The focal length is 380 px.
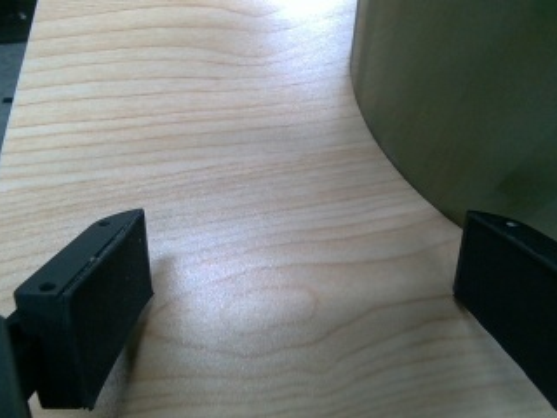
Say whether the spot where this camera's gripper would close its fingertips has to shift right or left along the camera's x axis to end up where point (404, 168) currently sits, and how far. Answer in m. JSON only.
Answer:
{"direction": "right", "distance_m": 0.034}

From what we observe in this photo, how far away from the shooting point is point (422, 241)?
0.115 meters

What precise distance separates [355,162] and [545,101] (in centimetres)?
5.8

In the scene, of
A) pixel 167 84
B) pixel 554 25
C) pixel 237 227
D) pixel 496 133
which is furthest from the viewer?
pixel 167 84

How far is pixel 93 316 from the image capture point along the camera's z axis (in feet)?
0.214

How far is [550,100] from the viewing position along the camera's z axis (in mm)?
74

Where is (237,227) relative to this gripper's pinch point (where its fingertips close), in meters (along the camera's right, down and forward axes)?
(-0.019, -0.002, 0.001)

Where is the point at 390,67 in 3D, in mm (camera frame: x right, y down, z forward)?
(32, -40, 107)

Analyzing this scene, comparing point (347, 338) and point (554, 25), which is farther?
point (347, 338)

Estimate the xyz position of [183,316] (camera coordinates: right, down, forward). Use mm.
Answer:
(-26, 29, 103)

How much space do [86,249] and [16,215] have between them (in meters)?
0.062

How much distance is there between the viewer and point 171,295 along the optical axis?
105 mm

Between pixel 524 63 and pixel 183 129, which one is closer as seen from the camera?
pixel 524 63

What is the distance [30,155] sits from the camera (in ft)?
0.405

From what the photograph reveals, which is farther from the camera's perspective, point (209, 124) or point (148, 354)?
point (209, 124)

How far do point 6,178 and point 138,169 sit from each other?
0.043 meters

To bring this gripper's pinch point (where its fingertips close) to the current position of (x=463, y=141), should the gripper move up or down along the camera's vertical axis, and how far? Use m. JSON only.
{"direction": "up", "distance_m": 0.024}

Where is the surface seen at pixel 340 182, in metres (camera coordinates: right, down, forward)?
(0.020, -0.009, 0.123)

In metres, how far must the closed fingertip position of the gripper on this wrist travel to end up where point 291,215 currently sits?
0.007

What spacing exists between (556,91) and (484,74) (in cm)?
1.4

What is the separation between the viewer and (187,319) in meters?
0.102

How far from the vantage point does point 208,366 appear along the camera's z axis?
97mm

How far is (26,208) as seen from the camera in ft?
0.377

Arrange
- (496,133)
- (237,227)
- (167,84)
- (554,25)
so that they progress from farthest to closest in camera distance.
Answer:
(167,84)
(237,227)
(496,133)
(554,25)

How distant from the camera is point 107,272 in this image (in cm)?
7.0

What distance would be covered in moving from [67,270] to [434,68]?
0.297 feet

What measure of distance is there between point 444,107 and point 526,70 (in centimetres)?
2.2
